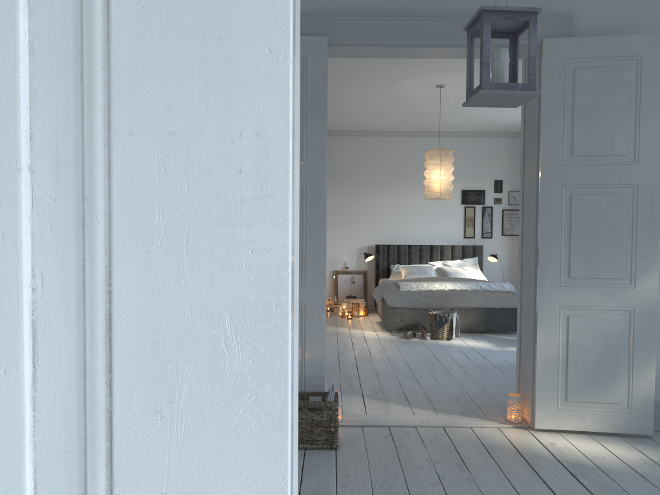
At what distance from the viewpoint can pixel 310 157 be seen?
3384 millimetres

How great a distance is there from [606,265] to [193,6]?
11.3ft

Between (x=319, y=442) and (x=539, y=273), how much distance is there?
1625mm

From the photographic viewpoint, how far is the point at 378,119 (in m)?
8.04

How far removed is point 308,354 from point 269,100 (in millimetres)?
3122

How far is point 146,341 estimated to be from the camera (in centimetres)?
39

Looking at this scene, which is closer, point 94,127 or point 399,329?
point 94,127

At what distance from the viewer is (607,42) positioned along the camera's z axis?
3311mm

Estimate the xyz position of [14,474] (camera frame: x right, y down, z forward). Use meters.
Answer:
(-0.22, 0.15, 0.39)

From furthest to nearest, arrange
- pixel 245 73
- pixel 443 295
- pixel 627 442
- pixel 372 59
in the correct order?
pixel 443 295
pixel 372 59
pixel 627 442
pixel 245 73

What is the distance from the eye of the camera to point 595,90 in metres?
3.33

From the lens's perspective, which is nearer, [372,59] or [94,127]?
[94,127]

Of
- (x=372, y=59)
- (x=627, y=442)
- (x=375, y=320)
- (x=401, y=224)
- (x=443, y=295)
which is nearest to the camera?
(x=627, y=442)

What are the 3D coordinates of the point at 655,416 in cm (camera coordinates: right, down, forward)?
(200, 97, 351)

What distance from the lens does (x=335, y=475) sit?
2.80 meters

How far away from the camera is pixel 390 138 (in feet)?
29.6

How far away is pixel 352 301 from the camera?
8648mm

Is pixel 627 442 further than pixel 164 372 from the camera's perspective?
Yes

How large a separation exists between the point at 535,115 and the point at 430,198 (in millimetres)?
2721

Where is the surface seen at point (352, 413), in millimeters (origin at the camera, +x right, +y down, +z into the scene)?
(148, 1033, 3797)

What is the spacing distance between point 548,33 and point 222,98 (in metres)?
3.54

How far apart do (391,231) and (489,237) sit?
1551 millimetres

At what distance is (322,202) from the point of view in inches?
134
